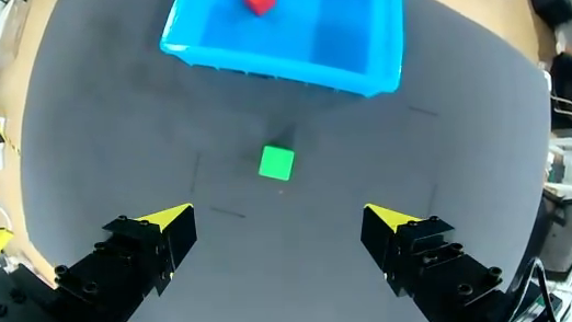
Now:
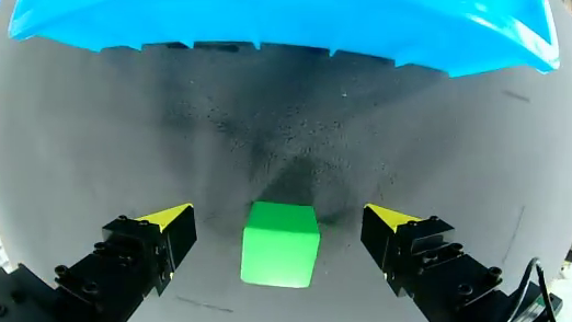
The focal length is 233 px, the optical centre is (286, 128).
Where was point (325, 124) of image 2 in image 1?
[304, 114]
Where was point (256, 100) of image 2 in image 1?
[276, 101]
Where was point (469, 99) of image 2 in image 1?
[380, 109]
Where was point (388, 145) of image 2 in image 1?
[331, 126]
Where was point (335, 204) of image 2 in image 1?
[306, 150]
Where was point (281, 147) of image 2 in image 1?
[284, 122]
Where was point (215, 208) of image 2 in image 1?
[250, 148]
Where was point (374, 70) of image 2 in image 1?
[327, 93]
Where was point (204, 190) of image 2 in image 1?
[246, 139]
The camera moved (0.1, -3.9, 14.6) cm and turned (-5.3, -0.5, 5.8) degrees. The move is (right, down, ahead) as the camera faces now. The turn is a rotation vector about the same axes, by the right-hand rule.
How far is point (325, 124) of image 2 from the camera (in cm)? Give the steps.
Same point in image 1: (304, 114)
Lens distortion: small
Without the rotation = (304, 114) rotated by (5.3, 0.5, -5.8) degrees = (304, 90)
Shift in y = 90 - 124 = -34 px
Pixels from centre = 90 - 128 = -38 px
Depth = (focal length * move down - pixels from centre * move ahead) / shift = (233 * (-3.9) - (-38) * 14.6) / (-34) = (-908.7 - (-554.8)) / (-34) = -353.9 / (-34) = 10.4 cm
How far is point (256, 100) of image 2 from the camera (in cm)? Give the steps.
Same point in image 1: (276, 101)
Lens distortion: small
Without the rotation = (276, 101) rotated by (5.3, 0.5, -5.8) degrees = (274, 80)
Shift in y = 80 - 100 = -20 px
Pixels from centre = 80 - 128 = -48 px
Depth = (focal length * move down - pixels from centre * move ahead) / shift = (233 * (-3.9) - (-48) * 14.6) / (-20) = (-908.7 - (-700.8)) / (-20) = -207.9 / (-20) = 10.4 cm
